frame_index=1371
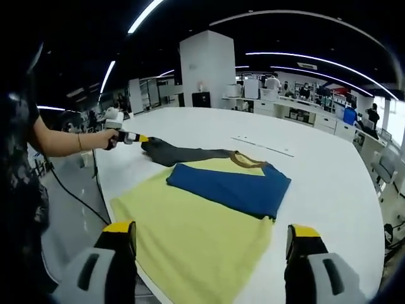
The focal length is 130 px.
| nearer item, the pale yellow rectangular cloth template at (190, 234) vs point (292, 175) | The pale yellow rectangular cloth template at (190, 234). |
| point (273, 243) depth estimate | 19 centimeters. |
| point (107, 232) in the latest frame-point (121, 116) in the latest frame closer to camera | Point (107, 232) in the latest frame. |
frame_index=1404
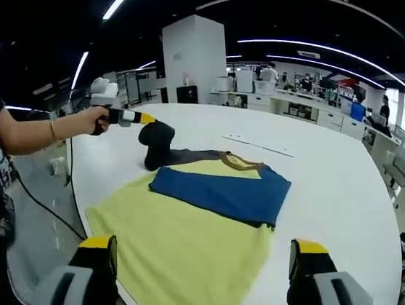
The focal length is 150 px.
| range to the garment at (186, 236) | 24 centimeters. |
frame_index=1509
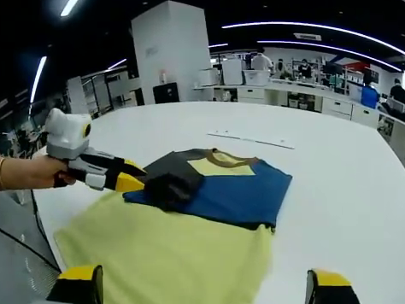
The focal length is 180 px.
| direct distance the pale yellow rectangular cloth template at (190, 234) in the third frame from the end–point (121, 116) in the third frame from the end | 42 centimeters. |
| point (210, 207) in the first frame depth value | 28 centimeters. |
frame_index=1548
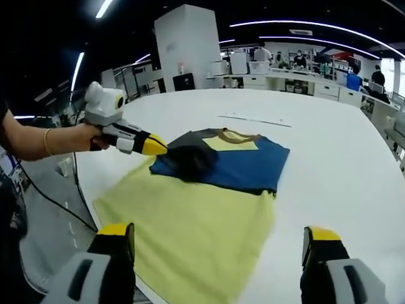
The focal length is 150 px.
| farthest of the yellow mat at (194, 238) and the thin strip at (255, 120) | The thin strip. |
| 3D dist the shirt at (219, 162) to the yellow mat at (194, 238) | 18 centimeters. |
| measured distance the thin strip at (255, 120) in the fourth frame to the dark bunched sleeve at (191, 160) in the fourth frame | 33 centimeters. |
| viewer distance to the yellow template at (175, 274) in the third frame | 19 centimeters. |
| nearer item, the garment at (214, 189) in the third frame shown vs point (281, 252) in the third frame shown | Point (281, 252) in the third frame shown. |
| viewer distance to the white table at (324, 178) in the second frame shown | 35 centimeters. |
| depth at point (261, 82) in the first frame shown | 207 centimeters. |
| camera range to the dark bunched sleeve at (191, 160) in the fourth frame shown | 32 centimeters. |
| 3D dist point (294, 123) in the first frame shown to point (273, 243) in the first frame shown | 94 centimeters. |
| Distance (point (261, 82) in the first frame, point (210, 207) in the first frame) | 261 centimeters. |
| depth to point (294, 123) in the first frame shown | 83 centimeters. |
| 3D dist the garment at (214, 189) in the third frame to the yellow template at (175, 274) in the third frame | 18 centimeters. |
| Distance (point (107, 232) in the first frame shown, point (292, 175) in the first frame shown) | 44 centimeters. |
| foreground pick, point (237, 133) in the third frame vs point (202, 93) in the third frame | Point (237, 133) in the third frame. |
